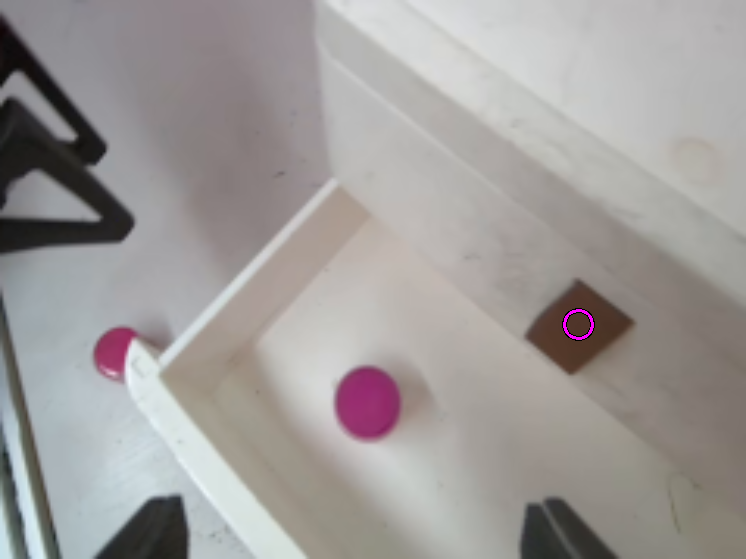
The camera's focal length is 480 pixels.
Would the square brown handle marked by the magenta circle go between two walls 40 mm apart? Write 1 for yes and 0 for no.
1
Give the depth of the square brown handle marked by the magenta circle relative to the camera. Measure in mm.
Approx. 164 mm.
